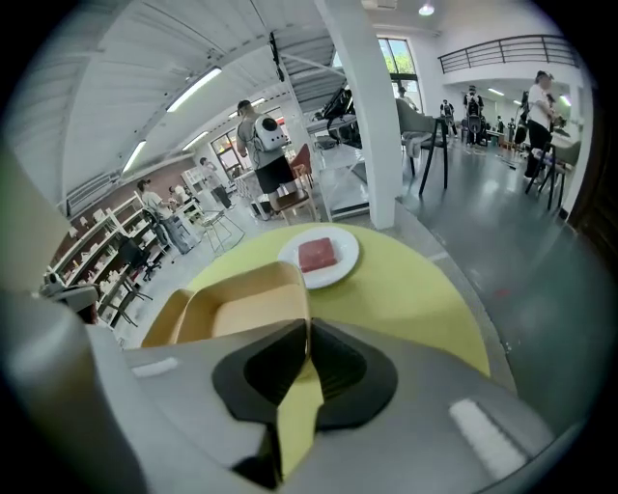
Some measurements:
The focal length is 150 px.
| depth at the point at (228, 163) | 4.55 metres |
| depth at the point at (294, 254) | 0.28 metres |
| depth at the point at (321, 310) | 0.19 metres |
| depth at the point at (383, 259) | 0.22 metres |
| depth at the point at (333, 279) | 0.21 metres |
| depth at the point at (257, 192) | 2.04 metres |
